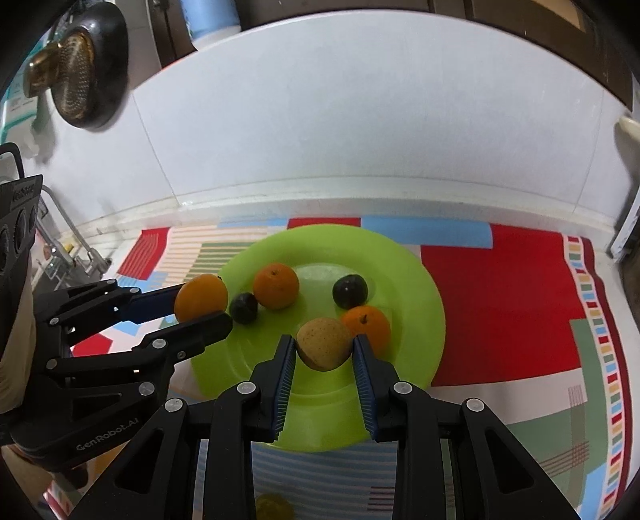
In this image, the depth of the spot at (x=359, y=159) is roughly 240 millimetres.
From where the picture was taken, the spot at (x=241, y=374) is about 179 millimetres away.
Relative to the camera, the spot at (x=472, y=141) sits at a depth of 193 millimetres.
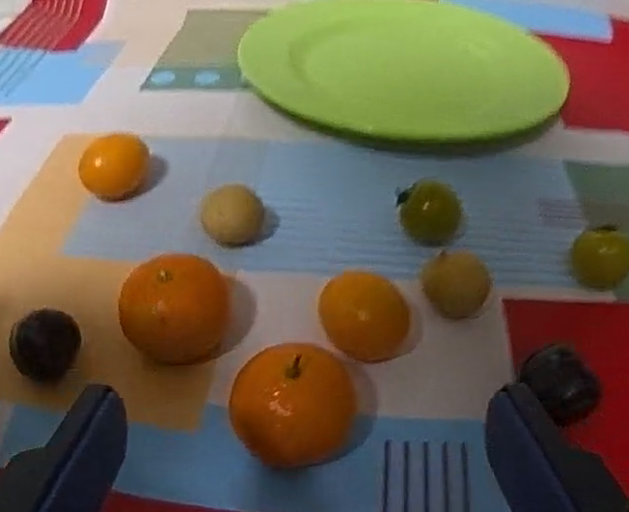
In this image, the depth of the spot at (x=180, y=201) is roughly 287 millimetres.
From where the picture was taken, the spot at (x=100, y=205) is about 285 millimetres away.
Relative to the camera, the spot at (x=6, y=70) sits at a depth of 397 millimetres.
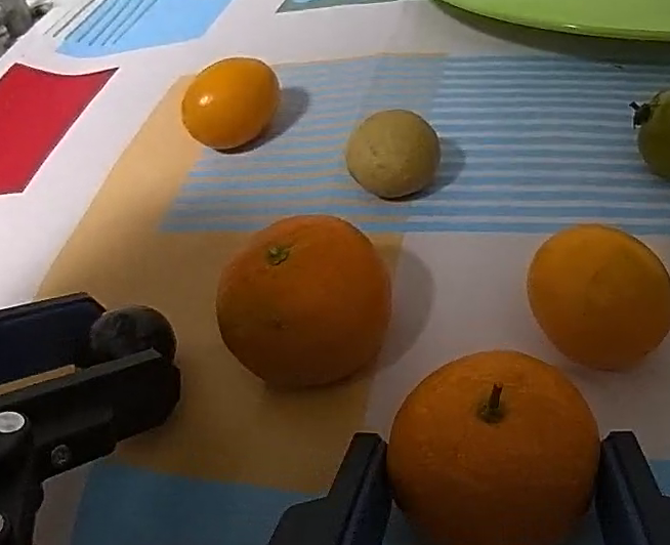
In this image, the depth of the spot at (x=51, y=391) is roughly 122 millimetres.
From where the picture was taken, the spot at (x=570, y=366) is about 139 millimetres away.
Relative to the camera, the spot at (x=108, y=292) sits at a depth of 197 millimetres.
